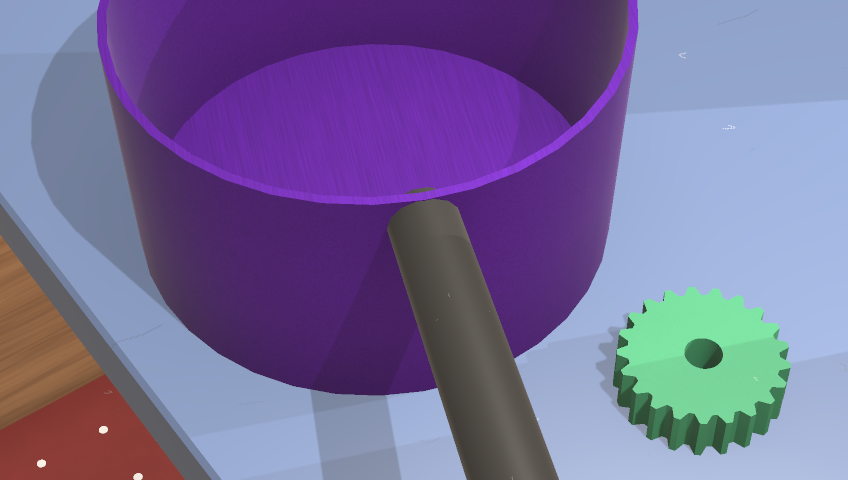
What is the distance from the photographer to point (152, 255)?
2.035ft

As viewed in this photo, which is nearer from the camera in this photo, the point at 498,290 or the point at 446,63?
the point at 498,290

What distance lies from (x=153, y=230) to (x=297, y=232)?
73 mm

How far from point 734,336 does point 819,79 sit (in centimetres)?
14.5

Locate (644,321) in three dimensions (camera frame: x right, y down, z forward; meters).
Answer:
(0.071, 0.026, 0.606)

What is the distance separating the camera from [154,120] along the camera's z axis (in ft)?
2.158

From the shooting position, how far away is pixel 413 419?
602 mm

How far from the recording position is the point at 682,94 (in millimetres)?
698

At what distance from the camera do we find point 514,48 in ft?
2.259

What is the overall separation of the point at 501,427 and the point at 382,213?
98 millimetres

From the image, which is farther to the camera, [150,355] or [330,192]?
[330,192]

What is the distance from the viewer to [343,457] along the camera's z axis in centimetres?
59.2

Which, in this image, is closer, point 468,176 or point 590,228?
point 590,228

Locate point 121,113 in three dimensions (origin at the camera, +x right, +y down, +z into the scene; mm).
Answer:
(-92, -38, 570)

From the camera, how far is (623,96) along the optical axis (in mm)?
580

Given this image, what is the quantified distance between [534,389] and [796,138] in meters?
0.151

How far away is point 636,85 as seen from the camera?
0.702m
